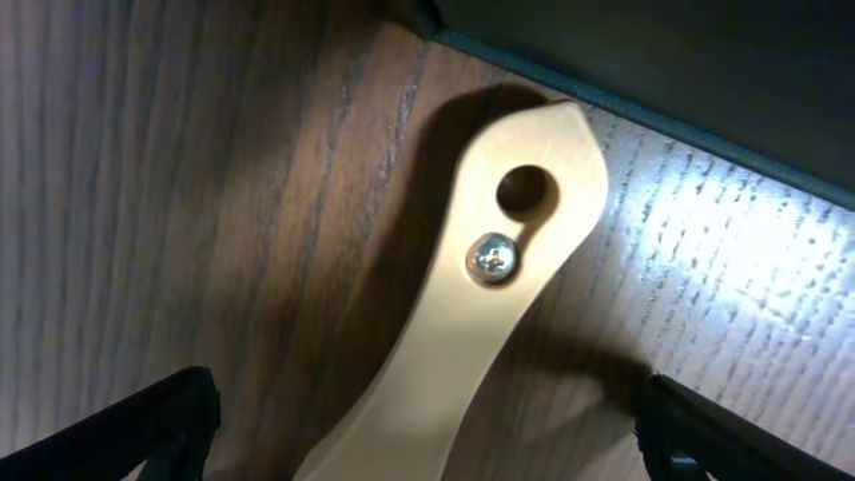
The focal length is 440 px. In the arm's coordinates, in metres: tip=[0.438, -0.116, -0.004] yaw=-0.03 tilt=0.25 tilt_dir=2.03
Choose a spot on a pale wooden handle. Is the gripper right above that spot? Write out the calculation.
Pale wooden handle: at (482, 307)
Going straight down, the gripper lands at: (426, 394)
Error right in the picture ≈ 0.011 m
Error up in the picture ≈ 0.024 m
Picture right, in the arm's axes = (cos(yaw), sin(yaw)) = (cos(-0.03), sin(-0.03)) = (1.000, -0.030)
Picture up, in the arm's axes = (-sin(yaw), cos(yaw)) = (0.030, 1.000)
Move = error right × picture right + error up × picture up = 0.011 × (1.000, -0.030) + 0.024 × (0.030, 1.000) = (0.012, 0.024) m
Goal = tip + move = (0.438, -0.116) + (0.012, 0.024) = (0.450, -0.092) m
Length of the move = √(0.012² + 0.024²) = 0.027 m
Lined up (within 0.02 m)? 0.027 ≥ 0.02, so no
